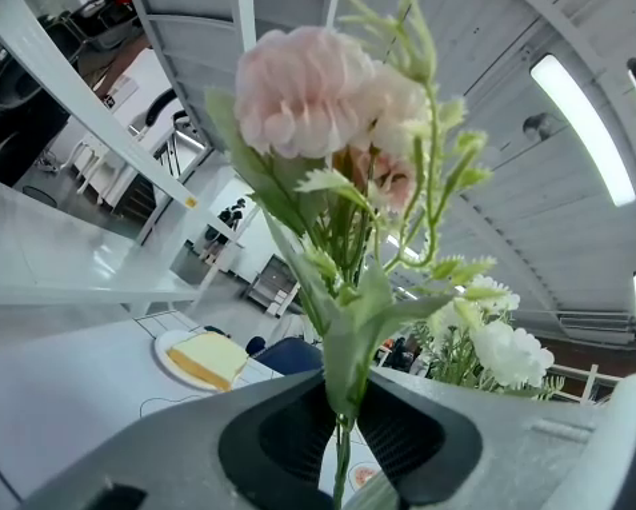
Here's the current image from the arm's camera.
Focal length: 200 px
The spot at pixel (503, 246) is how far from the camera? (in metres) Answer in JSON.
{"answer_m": 2.107}
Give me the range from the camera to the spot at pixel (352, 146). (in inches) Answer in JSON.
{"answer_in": 3.4}
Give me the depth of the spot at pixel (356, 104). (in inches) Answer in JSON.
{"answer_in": 3.1}
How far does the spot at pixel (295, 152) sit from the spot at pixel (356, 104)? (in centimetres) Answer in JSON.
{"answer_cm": 3.5}
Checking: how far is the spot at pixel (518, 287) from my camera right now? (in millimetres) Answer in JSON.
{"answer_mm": 2347}
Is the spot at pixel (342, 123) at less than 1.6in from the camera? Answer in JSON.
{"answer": false}
